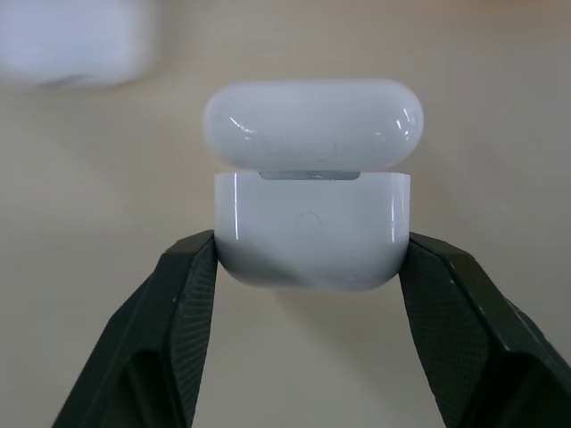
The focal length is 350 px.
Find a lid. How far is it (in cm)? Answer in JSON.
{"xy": [312, 123], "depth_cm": 7.8}
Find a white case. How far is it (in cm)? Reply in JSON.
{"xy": [312, 239], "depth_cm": 8.5}
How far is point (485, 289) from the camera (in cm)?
6.6
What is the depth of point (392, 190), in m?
0.09
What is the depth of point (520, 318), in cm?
6.2
